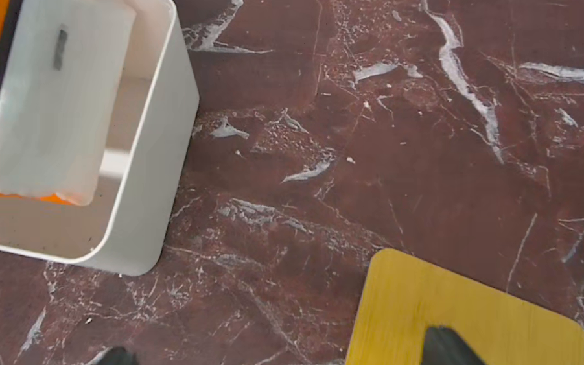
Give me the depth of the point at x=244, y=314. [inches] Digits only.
10.7
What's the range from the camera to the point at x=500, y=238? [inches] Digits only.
11.2
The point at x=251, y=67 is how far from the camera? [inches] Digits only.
12.3
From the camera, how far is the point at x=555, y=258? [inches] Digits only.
11.1
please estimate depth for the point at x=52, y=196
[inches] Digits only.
6.6
